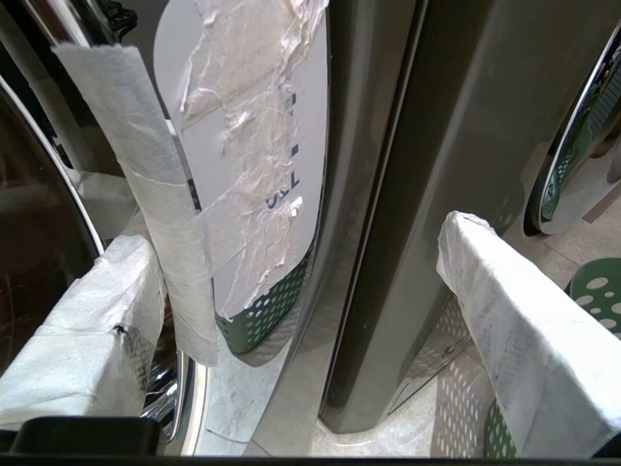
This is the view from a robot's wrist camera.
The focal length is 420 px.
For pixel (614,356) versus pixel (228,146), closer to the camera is pixel (614,356).
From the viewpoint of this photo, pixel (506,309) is 8.7 centimetres away.
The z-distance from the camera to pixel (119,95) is 7.0 centimetres.
